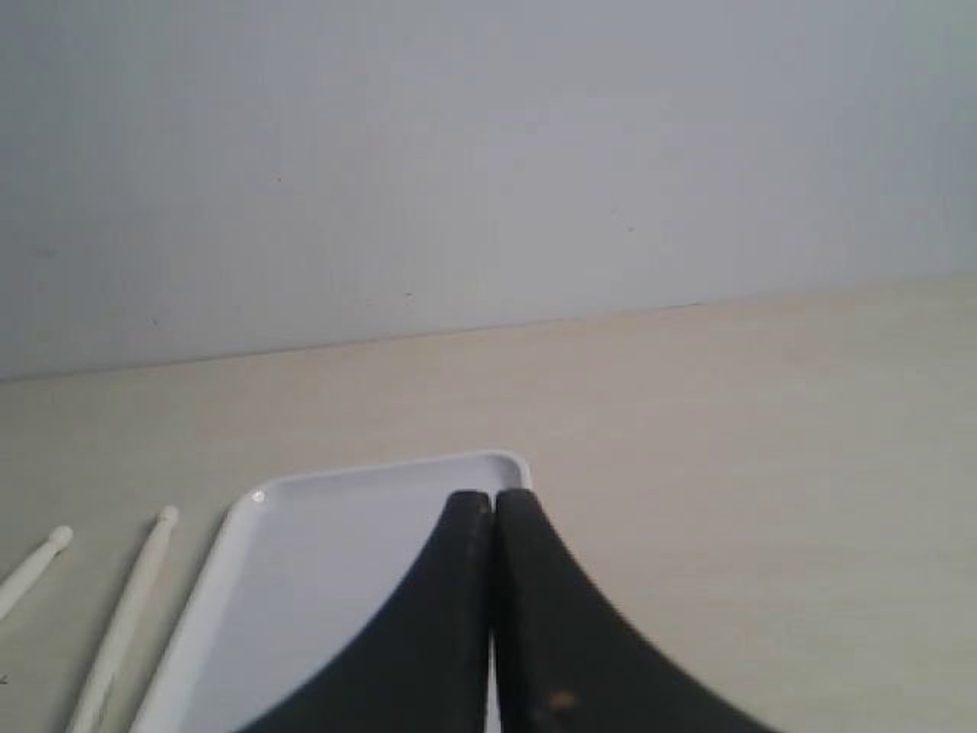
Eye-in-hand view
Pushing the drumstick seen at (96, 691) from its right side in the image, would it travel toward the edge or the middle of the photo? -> the edge
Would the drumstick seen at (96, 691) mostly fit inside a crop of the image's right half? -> no
